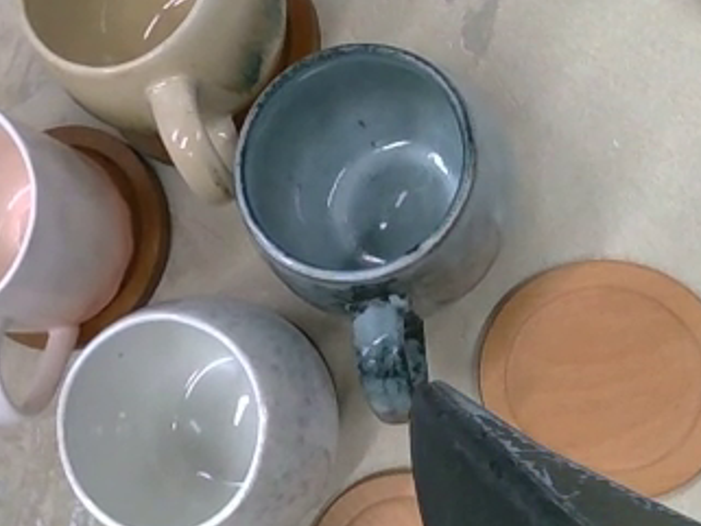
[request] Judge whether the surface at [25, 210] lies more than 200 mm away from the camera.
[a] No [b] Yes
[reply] [b] Yes
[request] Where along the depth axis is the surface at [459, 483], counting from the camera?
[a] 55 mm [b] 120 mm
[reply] [b] 120 mm
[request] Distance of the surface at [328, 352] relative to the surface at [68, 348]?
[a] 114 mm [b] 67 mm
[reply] [a] 114 mm
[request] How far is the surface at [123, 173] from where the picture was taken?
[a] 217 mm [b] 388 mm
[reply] [b] 388 mm
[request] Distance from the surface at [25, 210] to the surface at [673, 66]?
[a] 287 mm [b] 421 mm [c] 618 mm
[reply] [a] 287 mm
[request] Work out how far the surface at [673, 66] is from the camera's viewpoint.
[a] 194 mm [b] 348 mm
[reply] [b] 348 mm
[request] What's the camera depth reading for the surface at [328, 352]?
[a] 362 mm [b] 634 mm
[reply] [a] 362 mm
